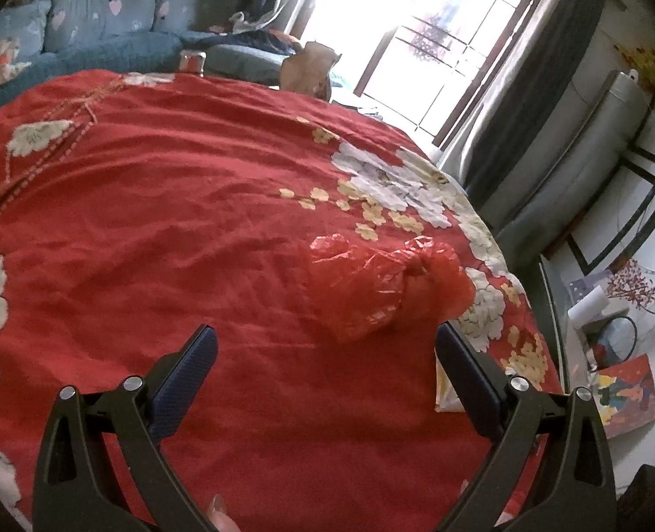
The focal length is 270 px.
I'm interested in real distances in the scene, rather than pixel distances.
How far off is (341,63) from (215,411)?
2548 millimetres

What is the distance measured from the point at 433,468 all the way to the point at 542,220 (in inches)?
72.48

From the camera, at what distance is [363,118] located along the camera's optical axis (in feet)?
1.578

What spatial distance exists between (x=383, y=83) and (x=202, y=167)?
7.525 feet

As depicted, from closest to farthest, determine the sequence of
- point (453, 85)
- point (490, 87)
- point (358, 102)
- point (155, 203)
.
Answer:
1. point (155, 203)
2. point (358, 102)
3. point (490, 87)
4. point (453, 85)

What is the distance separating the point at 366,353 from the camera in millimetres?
159

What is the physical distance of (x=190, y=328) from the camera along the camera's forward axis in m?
0.125

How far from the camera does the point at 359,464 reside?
0.372ft

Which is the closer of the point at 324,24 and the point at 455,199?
the point at 455,199

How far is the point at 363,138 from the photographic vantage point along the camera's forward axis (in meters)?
0.393

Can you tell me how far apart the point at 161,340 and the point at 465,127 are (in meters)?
2.026

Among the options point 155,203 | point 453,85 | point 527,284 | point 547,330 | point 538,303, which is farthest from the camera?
point 453,85

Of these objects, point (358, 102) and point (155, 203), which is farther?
point (358, 102)

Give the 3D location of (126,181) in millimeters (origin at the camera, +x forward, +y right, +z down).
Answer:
(156, -153, -63)

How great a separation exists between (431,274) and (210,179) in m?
0.178

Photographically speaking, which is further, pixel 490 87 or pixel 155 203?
pixel 490 87

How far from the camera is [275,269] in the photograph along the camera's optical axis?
168 mm

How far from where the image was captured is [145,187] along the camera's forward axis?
16.0cm

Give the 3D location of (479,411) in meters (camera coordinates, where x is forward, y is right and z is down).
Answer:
(0.069, 0.050, 0.048)

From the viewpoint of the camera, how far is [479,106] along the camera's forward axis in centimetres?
139.9

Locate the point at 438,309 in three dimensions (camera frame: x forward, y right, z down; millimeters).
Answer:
(183, 80, 32)

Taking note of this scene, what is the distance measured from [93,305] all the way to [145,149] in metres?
0.150

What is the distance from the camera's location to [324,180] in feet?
0.858
